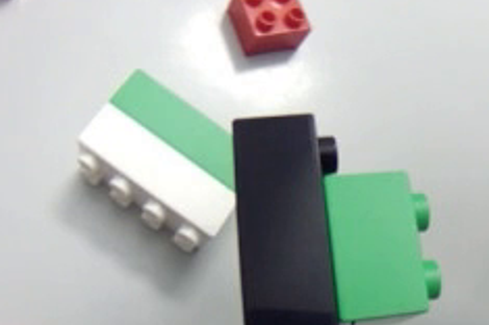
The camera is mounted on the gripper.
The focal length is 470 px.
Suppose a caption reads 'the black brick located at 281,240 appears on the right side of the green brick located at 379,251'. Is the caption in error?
Yes.

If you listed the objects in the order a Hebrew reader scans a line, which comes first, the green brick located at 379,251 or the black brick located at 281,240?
The green brick.

